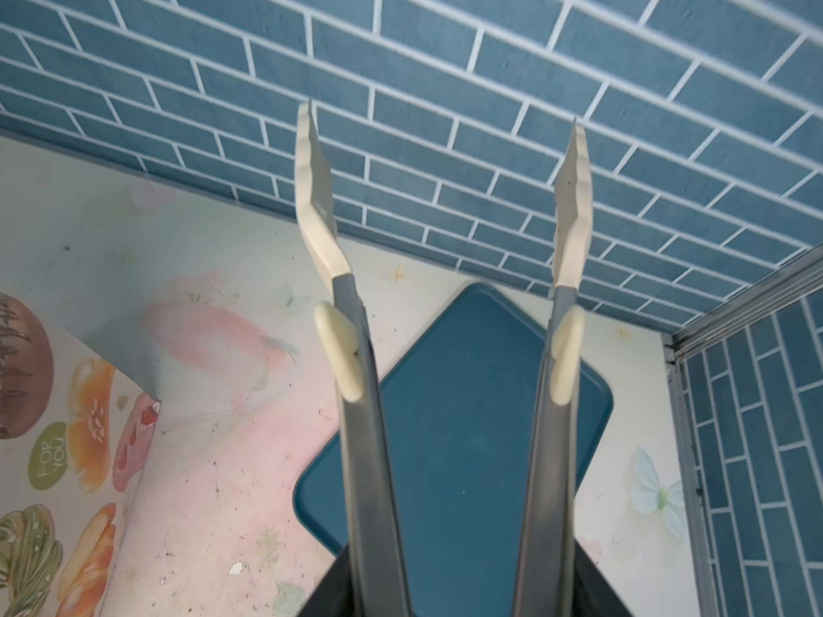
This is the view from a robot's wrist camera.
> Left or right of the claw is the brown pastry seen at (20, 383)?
left
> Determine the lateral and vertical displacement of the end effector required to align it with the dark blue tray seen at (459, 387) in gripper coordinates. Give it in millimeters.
10 mm right; 189 mm down
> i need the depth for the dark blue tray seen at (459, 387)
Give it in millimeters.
roughly 497 mm
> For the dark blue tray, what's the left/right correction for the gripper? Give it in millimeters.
10 mm right
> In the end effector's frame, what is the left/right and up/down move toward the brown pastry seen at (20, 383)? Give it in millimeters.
244 mm left; 27 mm down
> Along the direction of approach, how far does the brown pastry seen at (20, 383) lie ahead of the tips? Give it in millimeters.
roughly 119 mm
